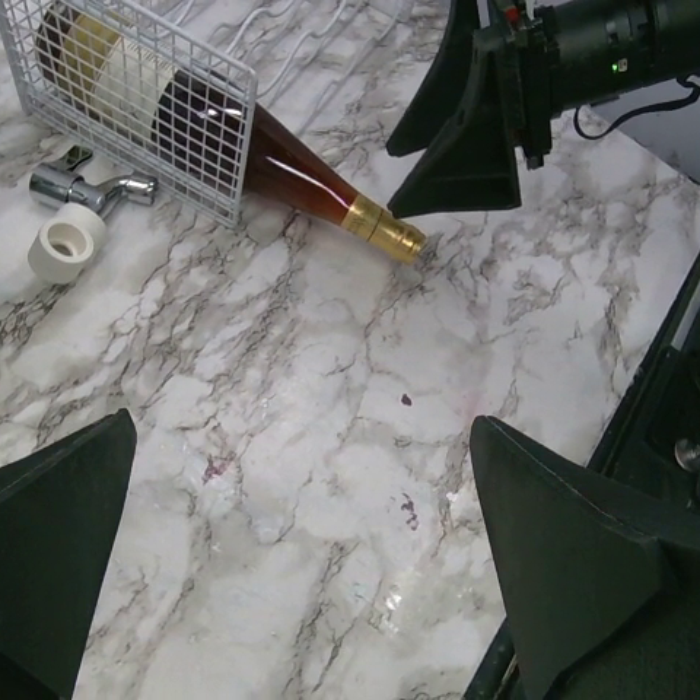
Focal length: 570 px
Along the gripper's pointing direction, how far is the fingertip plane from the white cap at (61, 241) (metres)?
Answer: Looks like 0.220 m.
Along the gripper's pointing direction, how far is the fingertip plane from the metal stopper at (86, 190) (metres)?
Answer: Looks like 0.283 m.
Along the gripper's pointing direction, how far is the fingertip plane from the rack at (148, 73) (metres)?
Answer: Looks like 0.338 m.
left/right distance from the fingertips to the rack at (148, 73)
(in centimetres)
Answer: 12.2 cm left, more or less.
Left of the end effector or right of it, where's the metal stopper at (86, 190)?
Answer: Left!
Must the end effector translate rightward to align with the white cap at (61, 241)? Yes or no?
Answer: no
